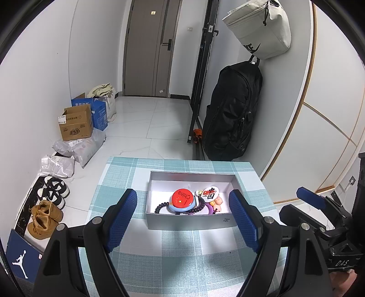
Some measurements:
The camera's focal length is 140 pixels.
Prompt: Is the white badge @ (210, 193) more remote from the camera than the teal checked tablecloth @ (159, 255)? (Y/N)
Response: Y

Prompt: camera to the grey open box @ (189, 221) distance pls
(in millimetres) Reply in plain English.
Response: The grey open box @ (189, 221) lies at roughly 217 mm from the camera.

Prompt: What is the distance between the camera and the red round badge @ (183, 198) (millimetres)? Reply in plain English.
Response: From where the picture was taken, the red round badge @ (183, 198) is about 266 mm away.

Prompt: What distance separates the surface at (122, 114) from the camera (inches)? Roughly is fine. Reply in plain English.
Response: The surface at (122, 114) appears at a camera distance of 64 in.

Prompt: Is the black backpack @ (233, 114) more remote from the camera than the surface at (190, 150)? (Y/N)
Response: N

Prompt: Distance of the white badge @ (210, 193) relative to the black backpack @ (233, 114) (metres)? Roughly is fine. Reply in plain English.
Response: A string stretched from the black backpack @ (233, 114) to the white badge @ (210, 193) would measure 0.32 m.

